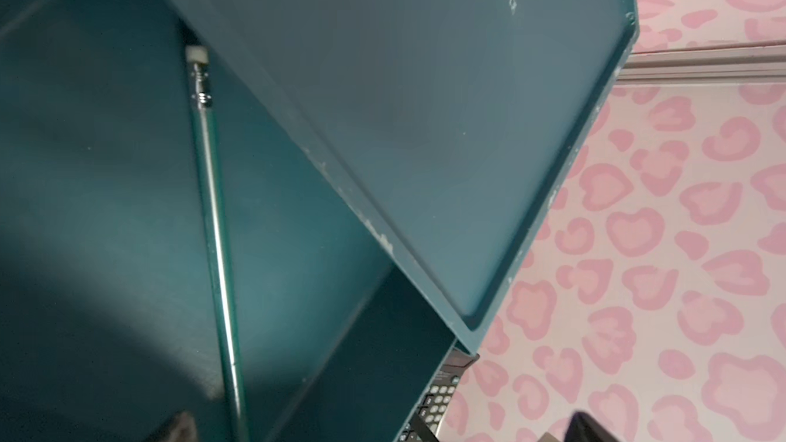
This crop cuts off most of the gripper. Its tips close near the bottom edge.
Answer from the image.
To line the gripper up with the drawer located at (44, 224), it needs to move 10.6 cm to the left.
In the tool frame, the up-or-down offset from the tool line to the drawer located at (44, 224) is 2.8 cm up.
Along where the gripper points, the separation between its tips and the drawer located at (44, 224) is 4.7 cm.
